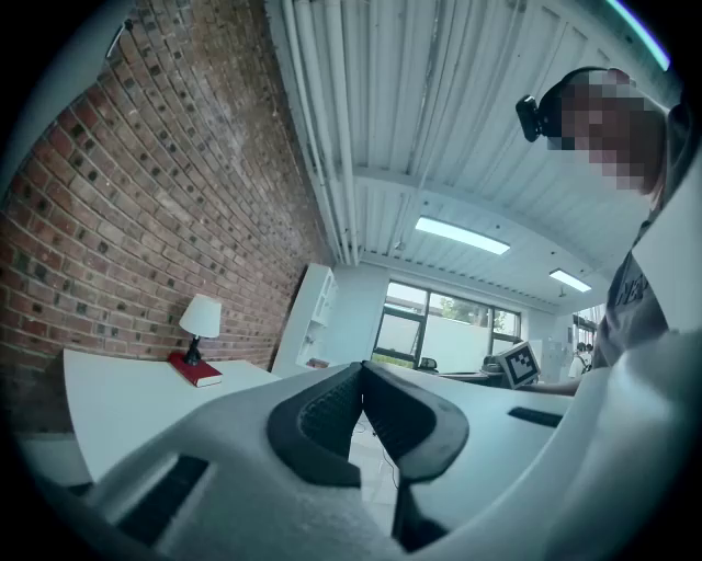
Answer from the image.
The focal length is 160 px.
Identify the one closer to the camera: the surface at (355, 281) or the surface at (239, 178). The surface at (239, 178)
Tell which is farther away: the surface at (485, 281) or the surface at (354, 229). The surface at (485, 281)
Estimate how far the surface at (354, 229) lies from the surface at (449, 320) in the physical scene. 2.76 metres
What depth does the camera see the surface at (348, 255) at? 2.91 metres
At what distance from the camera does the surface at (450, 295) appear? 3.42 metres
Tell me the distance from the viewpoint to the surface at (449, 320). 3.24 metres
